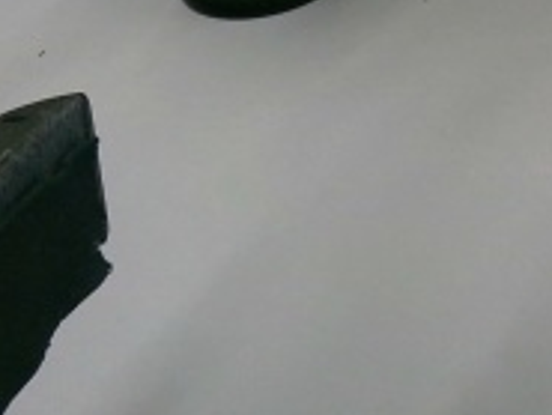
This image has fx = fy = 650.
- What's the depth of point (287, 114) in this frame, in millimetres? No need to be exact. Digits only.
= 232
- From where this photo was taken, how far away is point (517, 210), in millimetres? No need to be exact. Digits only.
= 181
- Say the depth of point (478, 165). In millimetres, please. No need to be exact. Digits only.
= 196
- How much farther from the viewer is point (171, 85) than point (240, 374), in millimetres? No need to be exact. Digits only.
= 95
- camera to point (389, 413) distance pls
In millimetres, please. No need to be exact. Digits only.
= 150
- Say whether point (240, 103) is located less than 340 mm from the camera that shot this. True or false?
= True
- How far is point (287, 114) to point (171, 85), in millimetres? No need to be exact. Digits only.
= 56
